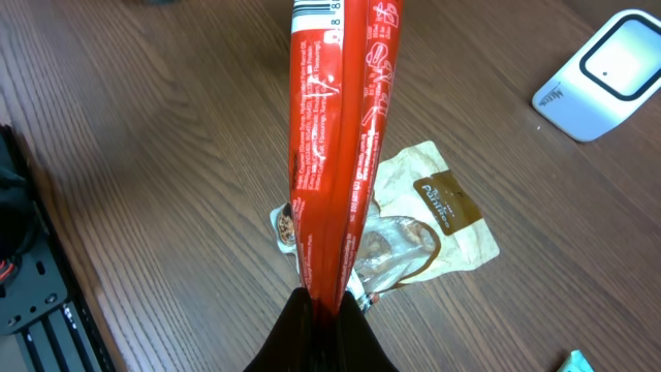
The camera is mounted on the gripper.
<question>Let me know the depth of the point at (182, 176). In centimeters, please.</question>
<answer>40.9</answer>
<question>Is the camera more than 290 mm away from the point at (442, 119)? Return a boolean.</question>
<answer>True</answer>
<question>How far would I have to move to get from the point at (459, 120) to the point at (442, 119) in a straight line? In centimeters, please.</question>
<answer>2.1</answer>
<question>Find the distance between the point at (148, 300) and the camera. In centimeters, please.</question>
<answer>36.6</answer>
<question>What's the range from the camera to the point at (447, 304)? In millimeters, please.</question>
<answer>363</answer>
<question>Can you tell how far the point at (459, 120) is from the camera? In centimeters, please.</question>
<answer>43.1</answer>
